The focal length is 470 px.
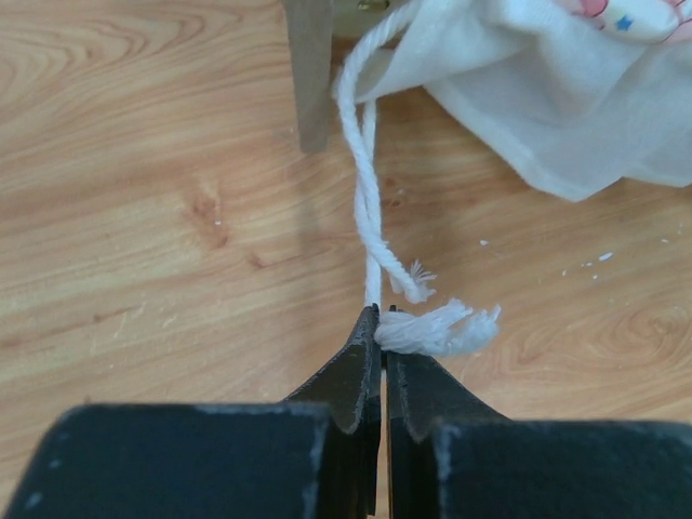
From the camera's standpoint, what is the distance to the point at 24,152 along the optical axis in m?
0.23

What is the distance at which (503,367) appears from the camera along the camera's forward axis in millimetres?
234

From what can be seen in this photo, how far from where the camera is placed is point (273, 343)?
0.23m

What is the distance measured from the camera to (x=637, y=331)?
0.786 ft

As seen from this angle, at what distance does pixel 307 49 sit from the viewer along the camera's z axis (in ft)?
0.47

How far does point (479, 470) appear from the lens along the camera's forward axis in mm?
31

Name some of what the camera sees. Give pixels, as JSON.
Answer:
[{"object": "frayed white cotton cord", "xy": [366, 205]}]

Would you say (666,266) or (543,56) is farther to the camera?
(666,266)

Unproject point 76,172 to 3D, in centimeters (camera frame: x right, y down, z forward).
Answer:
(-12.7, -4.1, 23.4)

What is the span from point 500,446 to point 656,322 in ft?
0.87

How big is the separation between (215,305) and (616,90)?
19.1 centimetres

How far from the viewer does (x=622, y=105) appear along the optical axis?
0.510ft

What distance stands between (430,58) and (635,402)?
21.1cm

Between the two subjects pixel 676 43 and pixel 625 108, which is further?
pixel 625 108

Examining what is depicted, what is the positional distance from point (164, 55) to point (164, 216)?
0.08 m

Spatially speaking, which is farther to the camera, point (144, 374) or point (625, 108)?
point (144, 374)

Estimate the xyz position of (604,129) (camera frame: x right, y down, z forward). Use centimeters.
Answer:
(9.7, -4.9, 16.7)

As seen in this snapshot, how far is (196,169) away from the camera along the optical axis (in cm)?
23.7
